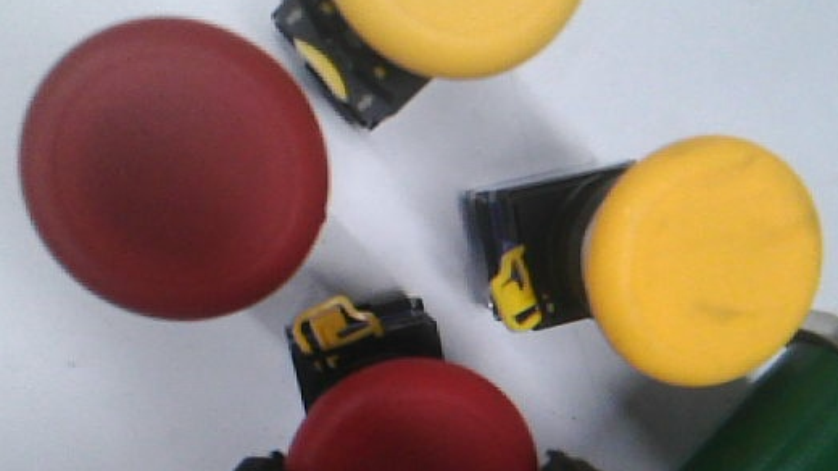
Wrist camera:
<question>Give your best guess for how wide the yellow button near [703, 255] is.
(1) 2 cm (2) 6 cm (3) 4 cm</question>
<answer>3</answer>
